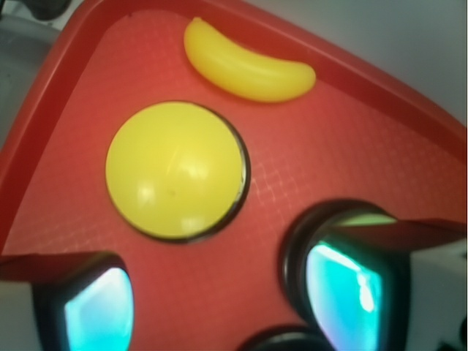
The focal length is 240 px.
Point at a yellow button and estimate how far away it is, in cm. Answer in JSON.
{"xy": [178, 161], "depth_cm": 11.9}
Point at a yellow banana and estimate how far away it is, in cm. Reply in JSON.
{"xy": [252, 76], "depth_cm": 14.0}
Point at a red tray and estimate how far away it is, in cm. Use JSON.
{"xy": [361, 137], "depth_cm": 16.0}
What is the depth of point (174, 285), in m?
0.149
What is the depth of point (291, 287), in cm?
14.3
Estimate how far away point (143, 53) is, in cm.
15.6
